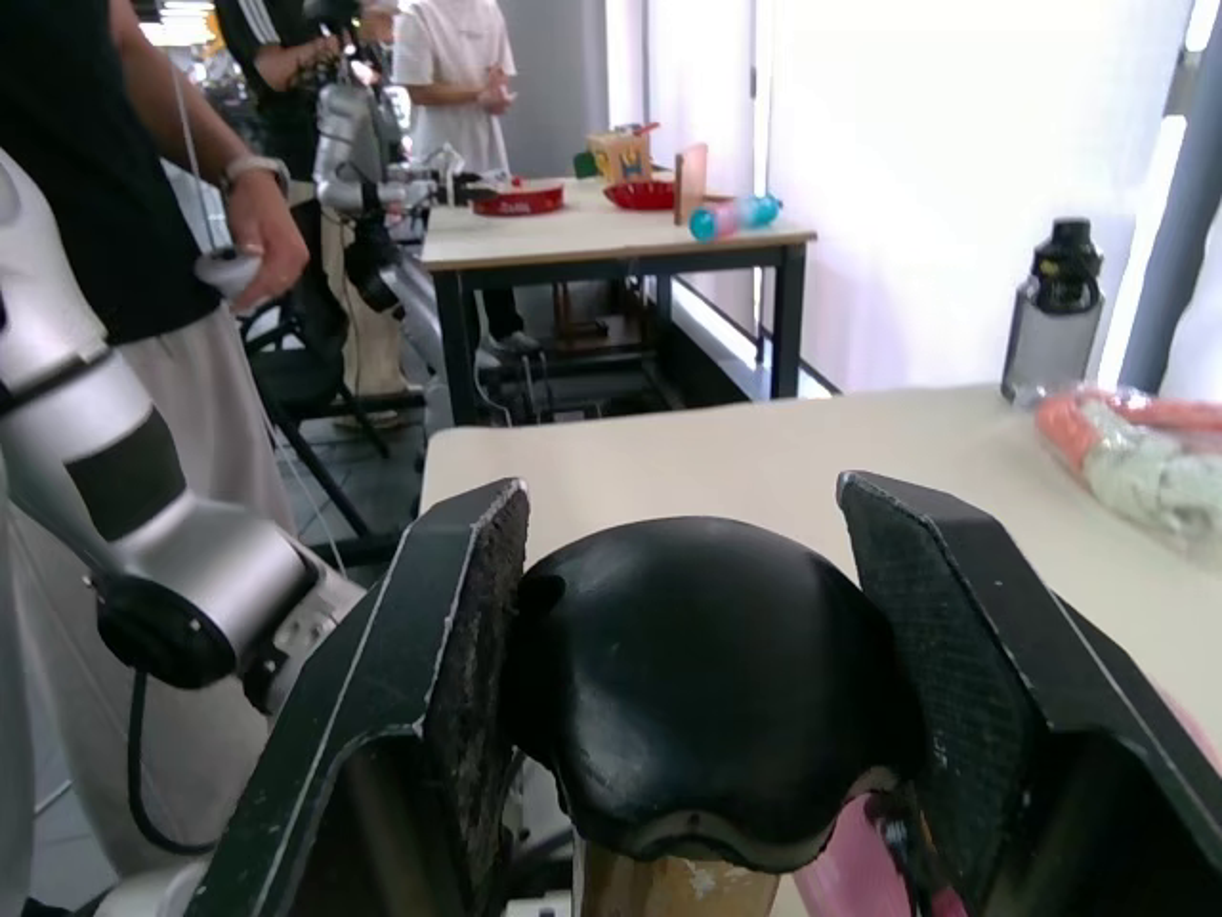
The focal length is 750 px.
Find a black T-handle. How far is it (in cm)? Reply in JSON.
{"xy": [695, 688], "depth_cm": 7.0}
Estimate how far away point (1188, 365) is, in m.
0.870
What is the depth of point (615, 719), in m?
0.070
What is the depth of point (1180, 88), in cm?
83.4
